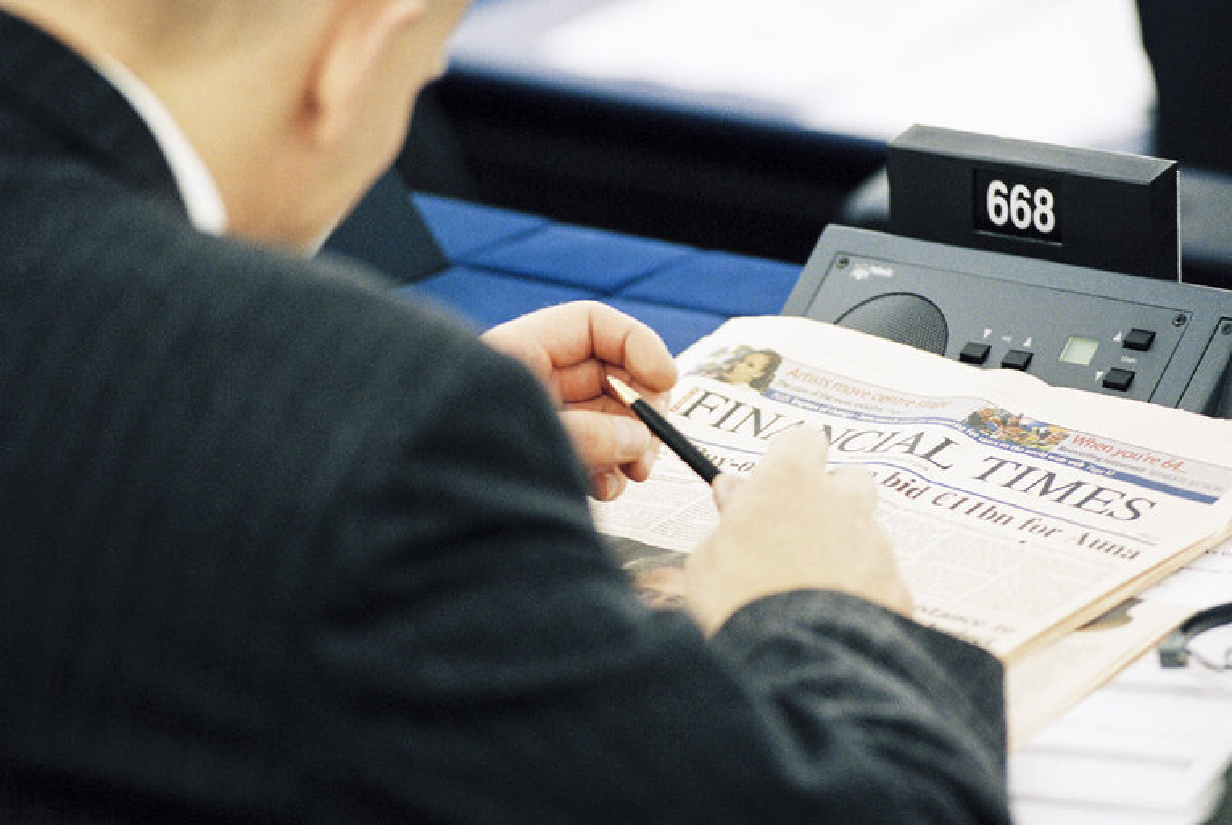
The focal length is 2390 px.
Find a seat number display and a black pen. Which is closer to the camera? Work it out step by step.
Seat number display: pixel (1017, 207), depth ≈ 152.8 cm
Black pen: pixel (664, 431), depth ≈ 134.2 cm
Comparison: 134.2 < 152.8
Answer: black pen
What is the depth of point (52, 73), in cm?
94.7
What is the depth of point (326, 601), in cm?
87.9
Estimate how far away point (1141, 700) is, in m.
1.159
